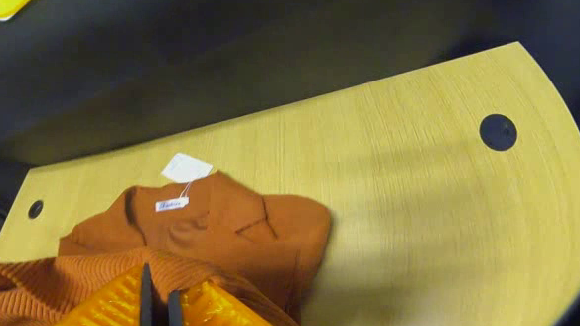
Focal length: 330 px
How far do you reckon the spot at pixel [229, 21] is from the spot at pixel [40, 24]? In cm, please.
20.6 cm

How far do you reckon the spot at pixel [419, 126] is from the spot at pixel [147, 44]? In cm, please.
34.3 cm

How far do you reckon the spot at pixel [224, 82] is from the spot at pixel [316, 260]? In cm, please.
25.6 cm

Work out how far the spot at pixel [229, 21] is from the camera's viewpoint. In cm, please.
28.2 cm

